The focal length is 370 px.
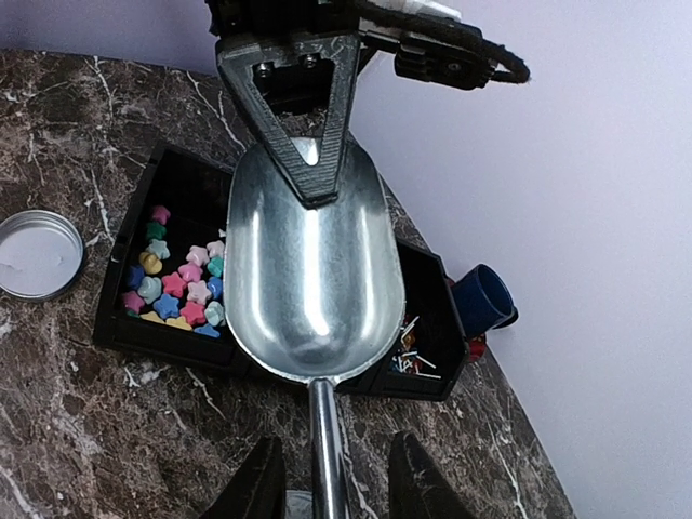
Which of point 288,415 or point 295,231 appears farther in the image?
point 288,415

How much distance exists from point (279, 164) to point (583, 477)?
697 millimetres

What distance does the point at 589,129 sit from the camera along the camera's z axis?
1.516ft

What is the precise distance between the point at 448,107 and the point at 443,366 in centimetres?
47.6

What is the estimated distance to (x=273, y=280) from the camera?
0.157m

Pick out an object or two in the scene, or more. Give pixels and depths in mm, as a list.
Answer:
- candies (178,287): 298 mm
- metal scoop (313,270): 166 mm

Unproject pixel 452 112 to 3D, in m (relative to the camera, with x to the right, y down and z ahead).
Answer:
(0.217, -0.273, 0.629)

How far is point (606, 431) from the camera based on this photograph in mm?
452

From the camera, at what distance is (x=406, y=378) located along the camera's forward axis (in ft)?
1.173

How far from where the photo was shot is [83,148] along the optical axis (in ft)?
1.080

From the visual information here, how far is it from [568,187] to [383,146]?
0.380 metres

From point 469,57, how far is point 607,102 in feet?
1.533

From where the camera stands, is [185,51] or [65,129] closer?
[65,129]

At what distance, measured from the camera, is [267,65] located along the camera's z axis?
14.5 centimetres

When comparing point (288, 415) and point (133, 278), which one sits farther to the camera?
point (288, 415)

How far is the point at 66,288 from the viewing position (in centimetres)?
24.0

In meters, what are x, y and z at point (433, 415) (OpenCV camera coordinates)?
(0.117, 0.187, 0.409)

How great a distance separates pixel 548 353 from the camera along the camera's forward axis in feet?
1.740
